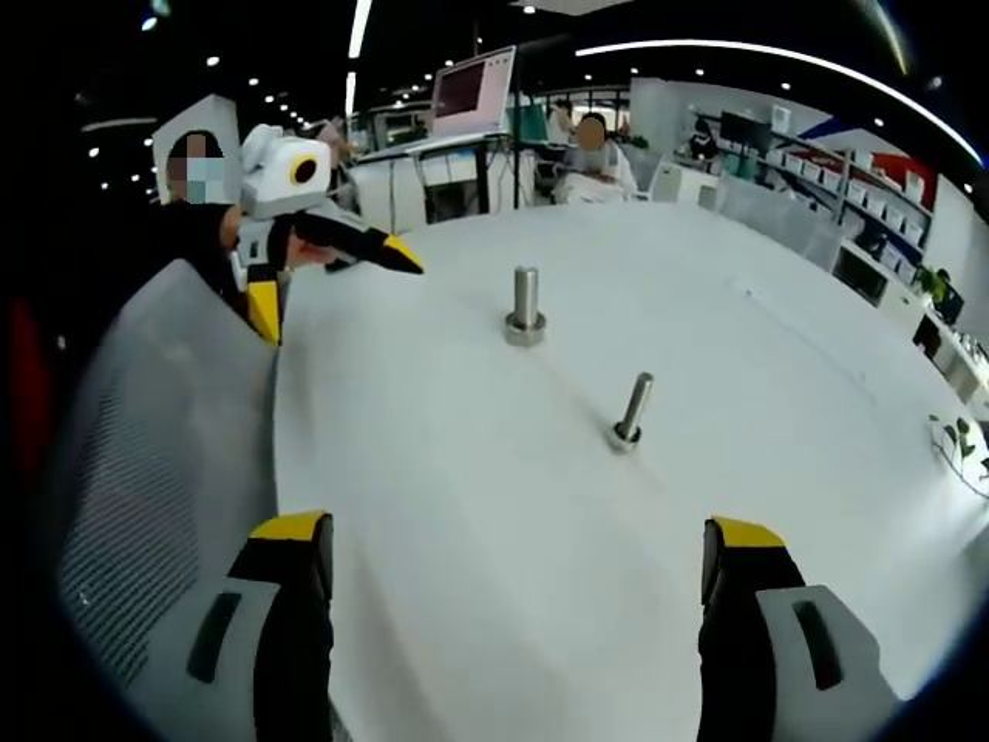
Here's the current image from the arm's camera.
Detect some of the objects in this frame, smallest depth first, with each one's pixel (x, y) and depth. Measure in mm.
1. silver metal bolt: [625, 436]; 192 mm
2. white desk: [519, 449]; 205 mm
3. silver metal bolt: [524, 326]; 273 mm
4. white desk: [391, 190]; 1757 mm
5. gray mesh chair: [645, 164]; 2248 mm
6. white desk: [693, 181]; 2492 mm
7. gray mesh chair: [665, 186]; 2566 mm

